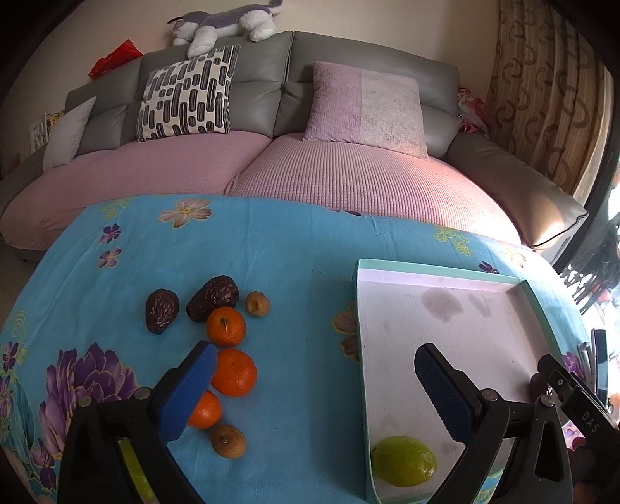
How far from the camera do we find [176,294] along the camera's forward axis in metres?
0.209

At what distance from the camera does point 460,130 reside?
0.767m

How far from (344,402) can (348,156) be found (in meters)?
0.537

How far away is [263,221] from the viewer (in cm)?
32.3

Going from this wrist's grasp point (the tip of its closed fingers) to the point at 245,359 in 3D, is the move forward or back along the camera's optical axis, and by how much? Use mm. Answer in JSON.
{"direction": "forward", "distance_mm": 38}

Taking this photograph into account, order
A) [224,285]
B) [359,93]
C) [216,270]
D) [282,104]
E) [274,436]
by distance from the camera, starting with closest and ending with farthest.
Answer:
[274,436] → [224,285] → [216,270] → [359,93] → [282,104]

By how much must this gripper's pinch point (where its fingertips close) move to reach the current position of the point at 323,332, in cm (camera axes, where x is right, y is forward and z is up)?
(0.9, 8.9, -2.1)

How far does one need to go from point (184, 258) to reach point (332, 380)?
0.717ft

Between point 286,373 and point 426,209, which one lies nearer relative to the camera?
point 286,373

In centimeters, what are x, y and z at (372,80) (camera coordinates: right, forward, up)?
(19.8, 59.3, 65.6)

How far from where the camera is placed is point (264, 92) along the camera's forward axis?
713 mm

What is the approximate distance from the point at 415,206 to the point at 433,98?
0.752 m

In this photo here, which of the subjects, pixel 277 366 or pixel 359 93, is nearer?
pixel 277 366

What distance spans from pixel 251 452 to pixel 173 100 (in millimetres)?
939

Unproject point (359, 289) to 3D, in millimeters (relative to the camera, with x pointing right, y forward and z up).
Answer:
(50, 258, -17)

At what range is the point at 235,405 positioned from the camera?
160 mm

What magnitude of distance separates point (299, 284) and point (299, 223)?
0.109 m

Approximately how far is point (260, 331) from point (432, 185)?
0.505 metres

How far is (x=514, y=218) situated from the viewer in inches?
19.04

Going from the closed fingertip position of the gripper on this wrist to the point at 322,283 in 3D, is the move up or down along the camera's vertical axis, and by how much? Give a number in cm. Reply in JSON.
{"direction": "up", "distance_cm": 2.4}

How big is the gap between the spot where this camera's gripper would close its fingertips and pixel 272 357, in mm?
84

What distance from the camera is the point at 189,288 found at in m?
0.232

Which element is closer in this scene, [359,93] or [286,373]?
[286,373]

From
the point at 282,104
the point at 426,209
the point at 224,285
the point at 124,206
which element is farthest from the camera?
the point at 282,104

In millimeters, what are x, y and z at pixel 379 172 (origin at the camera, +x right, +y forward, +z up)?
(149, 489, 229)

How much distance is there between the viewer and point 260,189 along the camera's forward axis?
1.404ft

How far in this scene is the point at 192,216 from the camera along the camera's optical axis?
12.50 inches
